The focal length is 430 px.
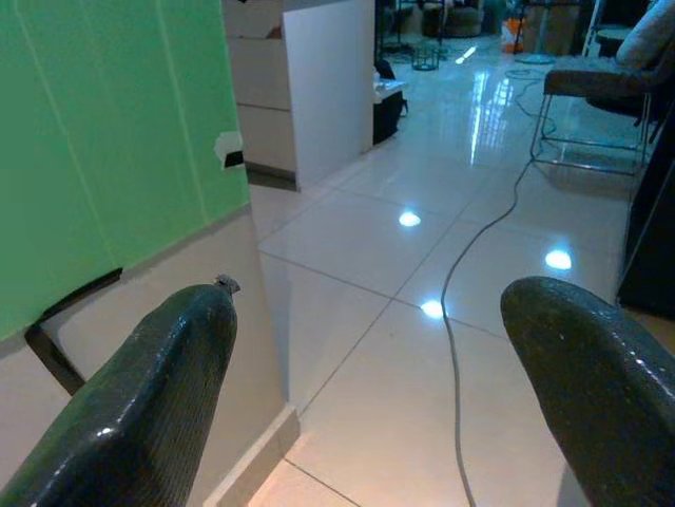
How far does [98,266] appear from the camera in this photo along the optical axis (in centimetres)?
40.6

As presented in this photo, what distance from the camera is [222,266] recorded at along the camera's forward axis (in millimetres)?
556

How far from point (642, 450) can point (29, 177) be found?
0.40 m

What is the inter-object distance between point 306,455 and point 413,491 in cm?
21.6

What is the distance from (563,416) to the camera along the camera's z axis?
0.264ft

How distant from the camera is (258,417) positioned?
0.77 metres

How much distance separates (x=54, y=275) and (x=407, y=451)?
0.72 meters

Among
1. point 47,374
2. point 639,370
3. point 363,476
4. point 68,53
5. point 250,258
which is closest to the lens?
point 639,370

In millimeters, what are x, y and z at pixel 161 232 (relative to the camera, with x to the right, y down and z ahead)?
(-191, -22, 456)

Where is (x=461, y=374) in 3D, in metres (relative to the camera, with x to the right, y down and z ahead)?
(0.276, 0.277, 0.991)

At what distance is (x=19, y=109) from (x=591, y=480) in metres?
0.40

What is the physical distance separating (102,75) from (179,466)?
38.1 cm

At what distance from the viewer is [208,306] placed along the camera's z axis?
85 millimetres

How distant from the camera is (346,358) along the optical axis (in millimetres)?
1036

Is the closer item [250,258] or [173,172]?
[173,172]

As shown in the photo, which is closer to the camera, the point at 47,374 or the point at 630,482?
the point at 630,482

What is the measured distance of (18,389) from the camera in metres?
0.38

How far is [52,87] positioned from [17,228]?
11.3 cm

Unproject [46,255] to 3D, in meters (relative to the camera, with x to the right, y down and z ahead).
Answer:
(-0.249, 0.001, 0.362)

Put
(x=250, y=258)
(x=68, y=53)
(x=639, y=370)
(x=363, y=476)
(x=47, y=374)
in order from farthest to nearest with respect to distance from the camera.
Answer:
(x=363, y=476), (x=250, y=258), (x=47, y=374), (x=68, y=53), (x=639, y=370)

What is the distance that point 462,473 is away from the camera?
819 mm

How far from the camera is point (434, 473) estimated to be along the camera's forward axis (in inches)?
32.31

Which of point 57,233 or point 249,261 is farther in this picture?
point 249,261
